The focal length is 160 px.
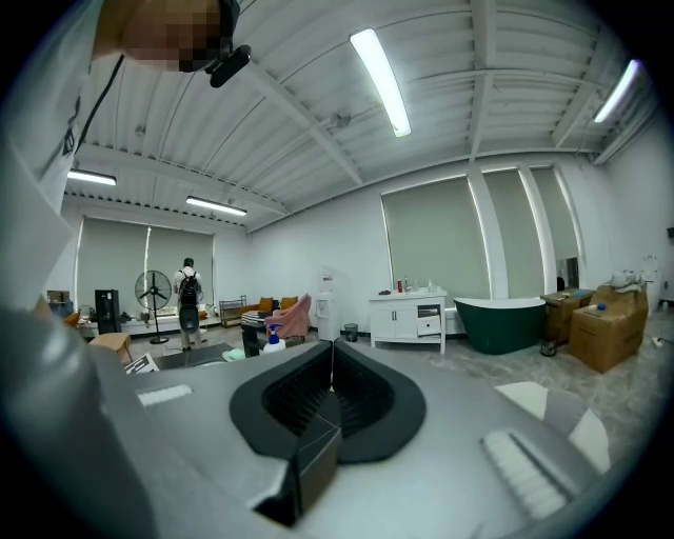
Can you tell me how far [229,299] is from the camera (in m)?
3.838

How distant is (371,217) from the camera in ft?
8.854

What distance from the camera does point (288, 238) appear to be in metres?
3.636

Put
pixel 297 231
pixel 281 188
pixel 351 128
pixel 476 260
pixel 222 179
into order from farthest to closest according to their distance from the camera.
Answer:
1. pixel 297 231
2. pixel 281 188
3. pixel 222 179
4. pixel 476 260
5. pixel 351 128

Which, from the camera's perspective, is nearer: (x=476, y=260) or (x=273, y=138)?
(x=273, y=138)

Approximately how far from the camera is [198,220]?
3301 millimetres

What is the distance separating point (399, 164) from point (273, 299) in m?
3.832

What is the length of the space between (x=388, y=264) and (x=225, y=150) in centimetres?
291.4

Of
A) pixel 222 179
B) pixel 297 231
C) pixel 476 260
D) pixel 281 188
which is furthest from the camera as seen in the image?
pixel 297 231

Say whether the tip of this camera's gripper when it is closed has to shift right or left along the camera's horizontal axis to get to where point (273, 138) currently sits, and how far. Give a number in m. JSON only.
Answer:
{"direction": "left", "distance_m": 0.744}

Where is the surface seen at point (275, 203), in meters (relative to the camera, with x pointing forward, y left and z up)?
(3.174, 1.246, 1.324)

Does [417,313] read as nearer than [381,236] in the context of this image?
Yes

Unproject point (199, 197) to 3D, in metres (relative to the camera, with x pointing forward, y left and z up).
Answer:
(2.439, 2.631, 1.339)

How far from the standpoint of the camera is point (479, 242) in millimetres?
1864

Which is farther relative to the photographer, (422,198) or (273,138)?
(422,198)

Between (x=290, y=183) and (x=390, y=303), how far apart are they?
258.6cm

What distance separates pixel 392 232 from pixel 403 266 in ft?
1.996

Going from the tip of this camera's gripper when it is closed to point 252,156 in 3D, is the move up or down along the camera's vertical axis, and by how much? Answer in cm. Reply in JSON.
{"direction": "up", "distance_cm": 158.2}

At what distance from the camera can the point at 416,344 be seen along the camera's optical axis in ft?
6.363

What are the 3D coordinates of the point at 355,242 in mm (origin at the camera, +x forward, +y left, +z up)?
(2809, -388, 410)

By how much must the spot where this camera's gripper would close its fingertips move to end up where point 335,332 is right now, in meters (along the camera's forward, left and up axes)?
(2.482, -0.036, -1.082)

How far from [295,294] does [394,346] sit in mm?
2243

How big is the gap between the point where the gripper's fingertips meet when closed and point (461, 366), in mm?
1983

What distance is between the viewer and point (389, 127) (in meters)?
1.570

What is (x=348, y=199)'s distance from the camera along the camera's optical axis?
2936 mm

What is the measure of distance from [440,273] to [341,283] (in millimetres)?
1652

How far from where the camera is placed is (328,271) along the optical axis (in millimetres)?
2756
